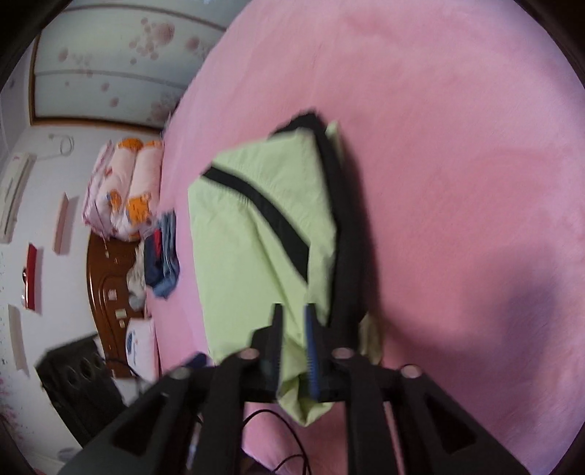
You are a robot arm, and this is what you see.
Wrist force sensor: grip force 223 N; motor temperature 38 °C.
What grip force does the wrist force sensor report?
The reported grip force is 223 N.

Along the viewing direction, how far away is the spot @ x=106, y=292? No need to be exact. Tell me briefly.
That's 1188 millimetres.

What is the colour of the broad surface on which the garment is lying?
The surface is pink.

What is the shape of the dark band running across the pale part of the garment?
A long, narrow strip.

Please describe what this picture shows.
The picture shows a pale green and black garment lying on a broad fabric-covered surface, with dark gripper parts in the foreground and a furnished room in the background.

